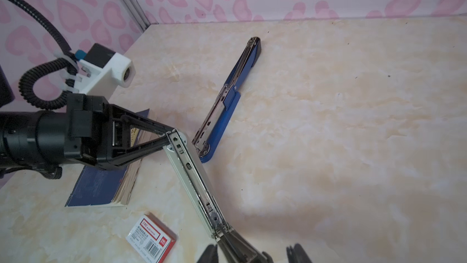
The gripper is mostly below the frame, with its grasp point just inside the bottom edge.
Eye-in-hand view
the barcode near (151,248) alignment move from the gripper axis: 13.9 centimetres left / 14.7 centimetres down.
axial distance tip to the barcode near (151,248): 11.4 centimetres.
